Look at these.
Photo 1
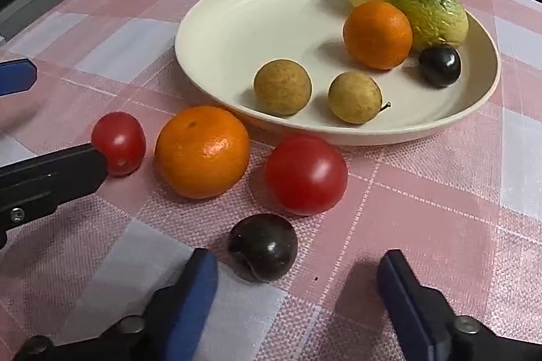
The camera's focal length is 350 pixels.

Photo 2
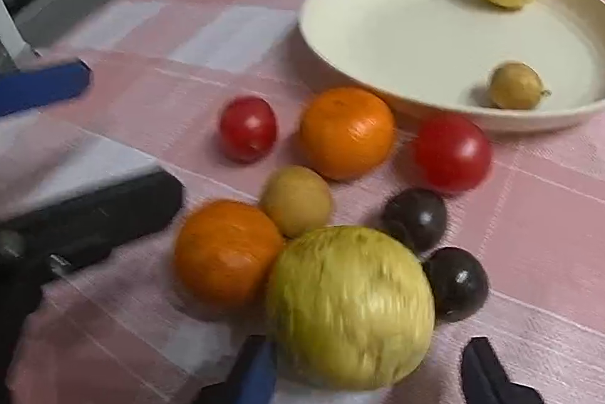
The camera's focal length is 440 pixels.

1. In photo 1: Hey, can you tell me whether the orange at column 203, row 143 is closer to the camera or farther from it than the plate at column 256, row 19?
closer
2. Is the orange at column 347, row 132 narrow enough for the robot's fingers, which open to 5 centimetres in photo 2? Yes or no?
Yes.
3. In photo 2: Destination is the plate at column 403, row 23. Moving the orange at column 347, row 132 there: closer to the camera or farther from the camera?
farther
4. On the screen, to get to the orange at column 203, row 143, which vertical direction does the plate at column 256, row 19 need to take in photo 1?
down
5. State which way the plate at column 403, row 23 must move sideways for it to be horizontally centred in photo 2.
left
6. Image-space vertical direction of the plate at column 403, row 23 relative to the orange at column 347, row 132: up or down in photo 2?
up
